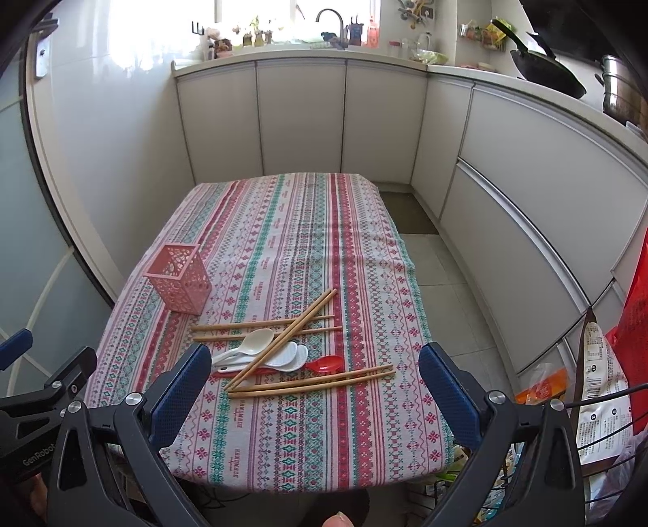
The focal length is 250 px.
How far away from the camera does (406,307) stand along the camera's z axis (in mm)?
411

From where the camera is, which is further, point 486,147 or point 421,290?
point 421,290

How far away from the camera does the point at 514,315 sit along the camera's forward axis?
1.827 ft

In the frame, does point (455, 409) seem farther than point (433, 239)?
No

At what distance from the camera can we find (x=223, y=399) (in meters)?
0.300

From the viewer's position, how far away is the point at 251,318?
1.299 feet

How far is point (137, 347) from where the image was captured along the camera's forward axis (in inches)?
13.27

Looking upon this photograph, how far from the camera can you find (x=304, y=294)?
1.419 ft

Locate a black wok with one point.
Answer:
(546,73)

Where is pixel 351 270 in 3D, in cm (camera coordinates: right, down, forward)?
(6.6, -0.5, 46.9)

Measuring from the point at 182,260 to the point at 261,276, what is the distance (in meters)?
0.151

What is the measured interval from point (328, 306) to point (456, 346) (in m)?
0.546

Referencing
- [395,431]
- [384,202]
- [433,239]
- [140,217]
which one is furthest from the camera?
[384,202]

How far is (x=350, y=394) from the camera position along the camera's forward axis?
31.2 centimetres

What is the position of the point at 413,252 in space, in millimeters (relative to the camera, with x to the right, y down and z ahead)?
(412, -91, 999)

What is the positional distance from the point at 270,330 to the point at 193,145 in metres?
1.167

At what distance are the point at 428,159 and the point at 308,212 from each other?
0.799 m

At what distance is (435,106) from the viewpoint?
0.850m
